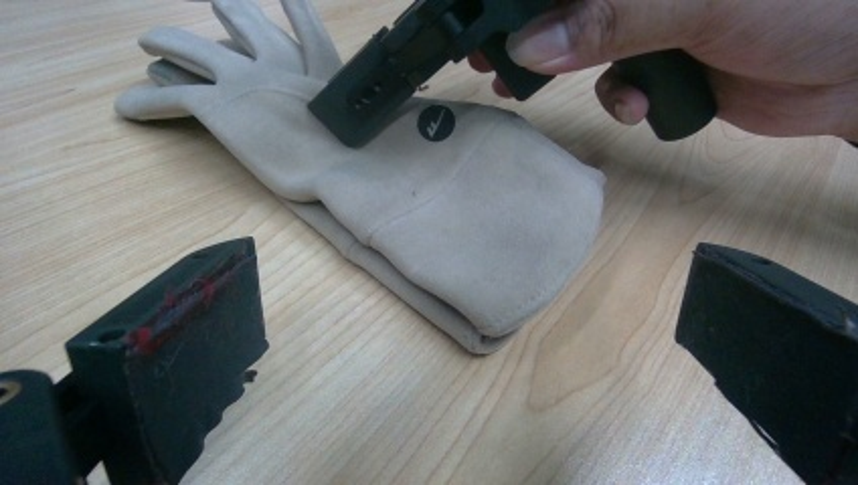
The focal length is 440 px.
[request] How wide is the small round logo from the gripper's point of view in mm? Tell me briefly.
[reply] Roughly 14 mm.
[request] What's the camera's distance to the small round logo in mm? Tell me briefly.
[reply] I'd estimate 170 mm.
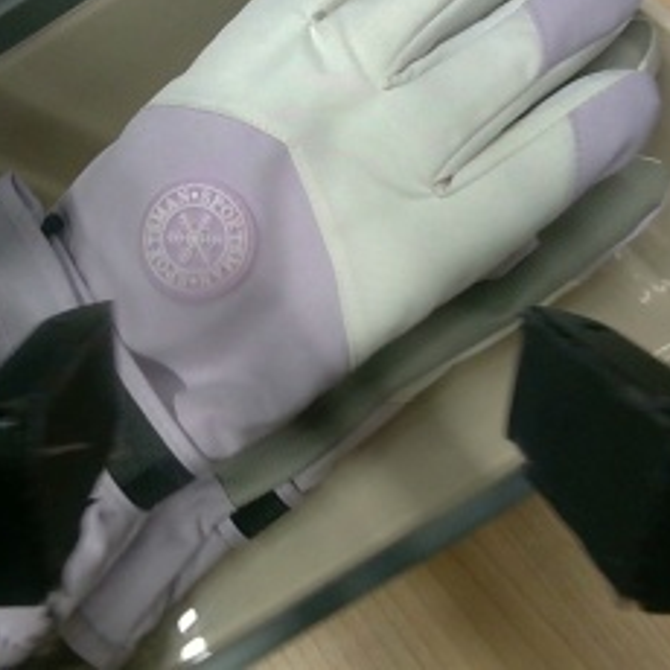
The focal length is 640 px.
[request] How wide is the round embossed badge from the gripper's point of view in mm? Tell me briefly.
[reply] Roughly 28 mm.
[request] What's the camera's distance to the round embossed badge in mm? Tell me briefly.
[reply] I'd estimate 160 mm.
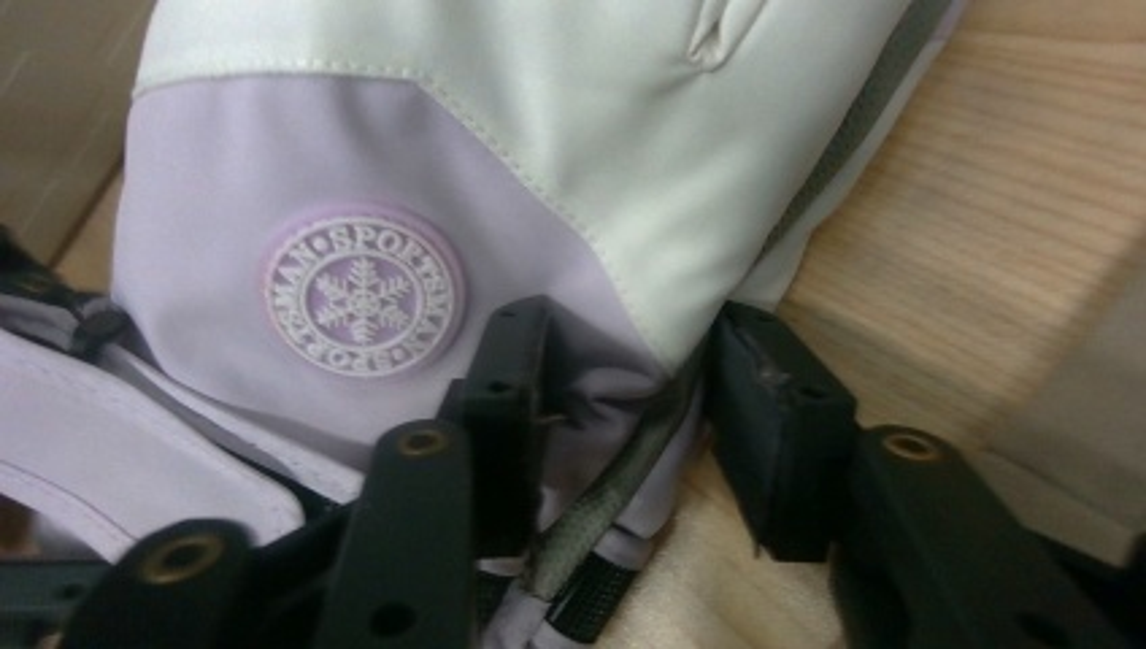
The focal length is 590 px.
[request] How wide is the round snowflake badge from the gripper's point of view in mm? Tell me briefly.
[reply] Roughly 36 mm.
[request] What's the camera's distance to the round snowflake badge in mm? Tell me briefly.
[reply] I'd estimate 103 mm.
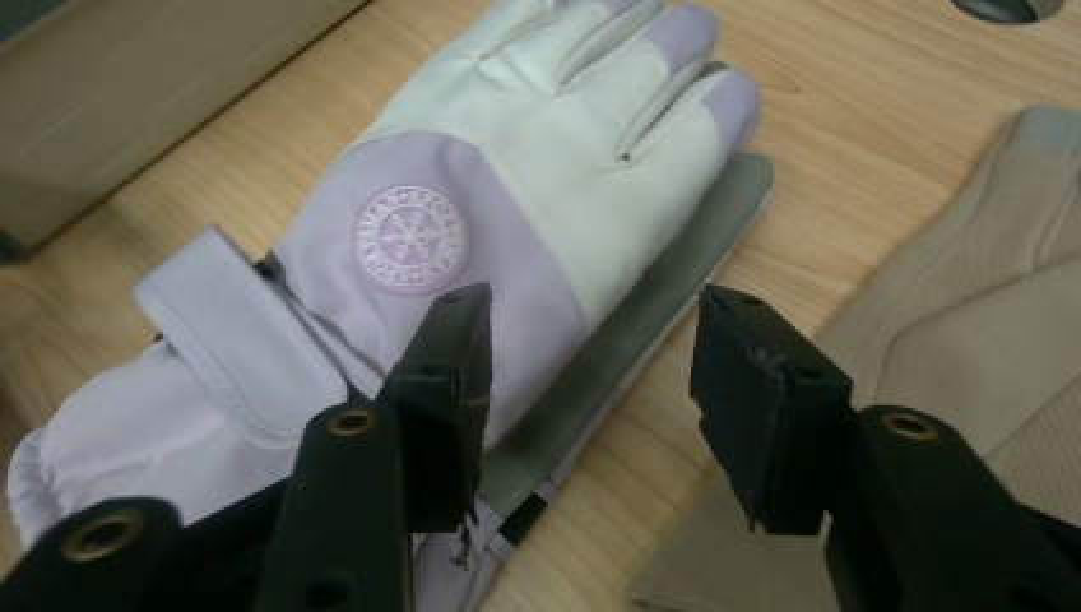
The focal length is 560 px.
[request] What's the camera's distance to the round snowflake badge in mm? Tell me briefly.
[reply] I'd estimate 141 mm.
